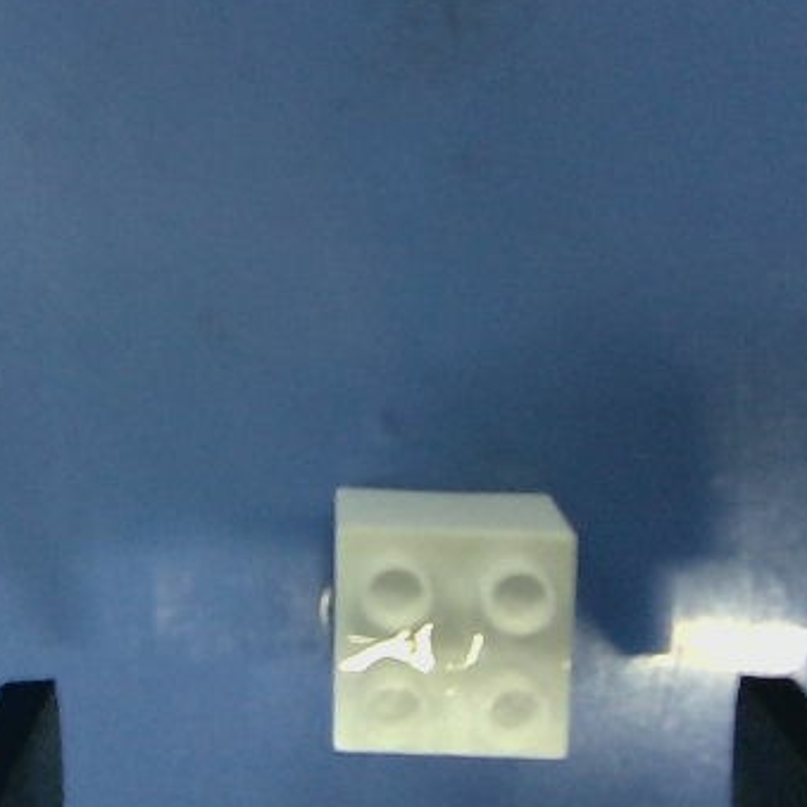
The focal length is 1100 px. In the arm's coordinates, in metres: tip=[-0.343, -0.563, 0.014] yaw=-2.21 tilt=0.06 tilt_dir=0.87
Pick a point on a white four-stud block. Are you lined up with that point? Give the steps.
White four-stud block: at (455, 579)
Spot straight below the gripper: (401, 692)
Offset right in the picture ~ 0.007 m
Offset up in the picture ~ 0.019 m
Picture right, in the arm's axes = (cos(yaw), sin(yaw)) = (cos(-2.21), sin(-2.21)) = (-0.597, -0.803)
Picture up, in the arm's axes = (-sin(yaw), cos(yaw)) = (0.803, -0.597)
Move = offset right * picture right + offset up * picture up = 0.007 * (-0.597, -0.803) + 0.019 * (0.803, -0.597) = (0.011, -0.017) m
New position = tip + move = (-0.343, -0.563) + (0.011, -0.017) = (-0.332, -0.580) m
Length of the move = sqrt(0.011**2 + (-0.017)**2) = 0.02025 m
Lined up (within 0.02 m)? 0.02025 >= 0.02, so no
